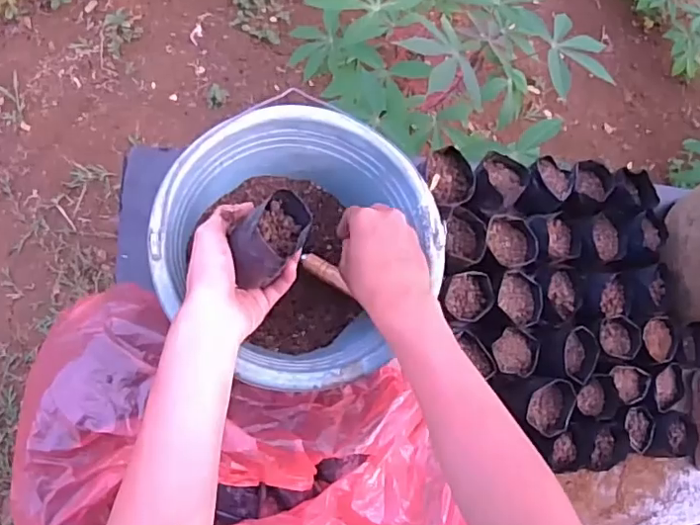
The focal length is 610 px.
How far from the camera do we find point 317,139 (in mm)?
578

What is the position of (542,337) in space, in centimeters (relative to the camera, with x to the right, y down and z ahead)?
(22.5, 8.4, 67.9)

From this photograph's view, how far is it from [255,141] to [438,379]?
10.91 inches

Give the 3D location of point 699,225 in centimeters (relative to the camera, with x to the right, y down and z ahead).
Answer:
(45.6, -5.6, 69.5)

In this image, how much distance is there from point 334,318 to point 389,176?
0.155m

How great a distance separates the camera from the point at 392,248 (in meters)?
0.518

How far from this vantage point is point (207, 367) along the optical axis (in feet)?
1.455

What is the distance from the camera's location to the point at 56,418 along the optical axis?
18.33 inches

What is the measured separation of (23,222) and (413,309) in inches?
48.91

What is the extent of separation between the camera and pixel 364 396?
57.8 cm

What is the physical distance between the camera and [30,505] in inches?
18.15

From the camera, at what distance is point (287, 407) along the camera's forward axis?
558 millimetres

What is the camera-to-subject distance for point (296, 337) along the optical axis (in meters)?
0.598

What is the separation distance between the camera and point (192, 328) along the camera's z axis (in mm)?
450

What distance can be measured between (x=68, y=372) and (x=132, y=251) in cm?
18.9

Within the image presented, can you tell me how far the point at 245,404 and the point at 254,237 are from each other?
16.9cm

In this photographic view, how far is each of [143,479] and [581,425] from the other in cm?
49.6

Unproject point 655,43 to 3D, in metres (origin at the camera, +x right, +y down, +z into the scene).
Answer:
(1.081, -0.775, 1.841)
